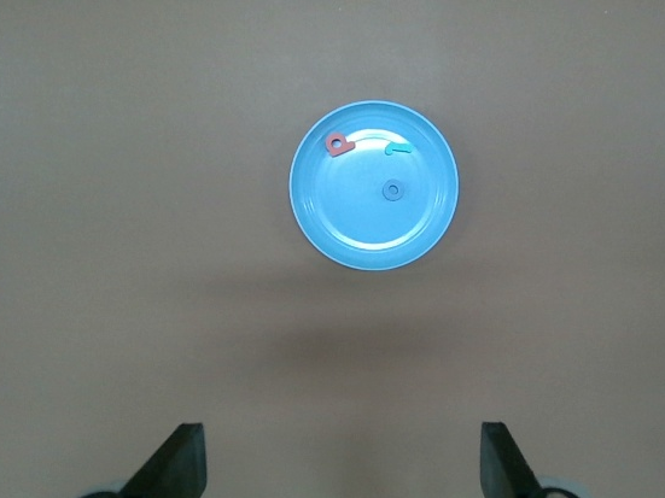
[request] What's the z-distance of the blue plate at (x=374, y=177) from the camera?
[reply] The blue plate is at a depth of 22.2 inches.
[request] If you want to line up with the blue plate, is it a left or a right move?
[reply] The blue plate is positioned to the gripper's right.
